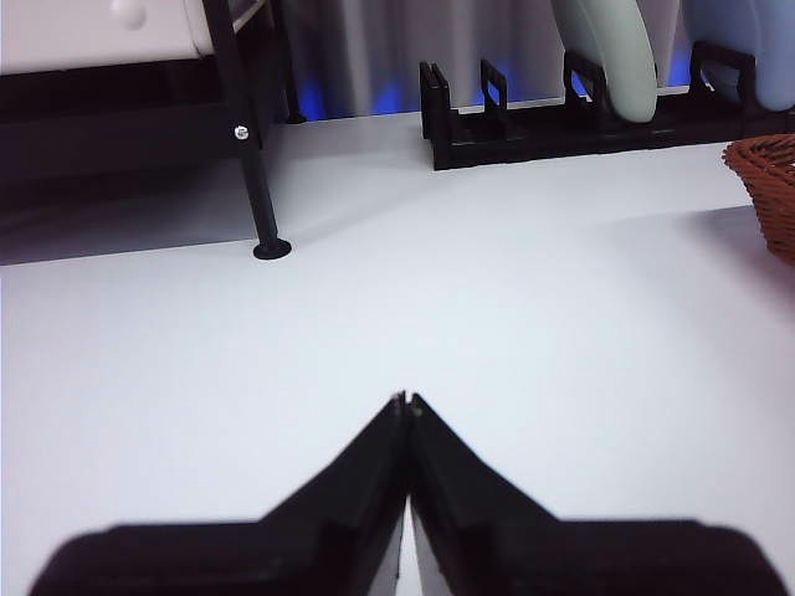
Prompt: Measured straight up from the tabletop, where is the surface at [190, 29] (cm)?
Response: Roughly 15.5 centimetres

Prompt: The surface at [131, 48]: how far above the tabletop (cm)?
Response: Roughly 14.8 centimetres

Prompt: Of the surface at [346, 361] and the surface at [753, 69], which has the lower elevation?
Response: The surface at [346, 361]

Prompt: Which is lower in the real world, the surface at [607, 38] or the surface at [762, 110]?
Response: The surface at [762, 110]

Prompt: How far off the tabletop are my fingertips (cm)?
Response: Roughly 10.4 centimetres

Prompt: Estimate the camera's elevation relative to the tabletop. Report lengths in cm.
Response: Roughly 19.9 centimetres

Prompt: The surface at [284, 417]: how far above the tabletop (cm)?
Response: Roughly 0.0 centimetres

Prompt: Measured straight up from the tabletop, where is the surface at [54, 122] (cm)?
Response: Roughly 11.5 centimetres

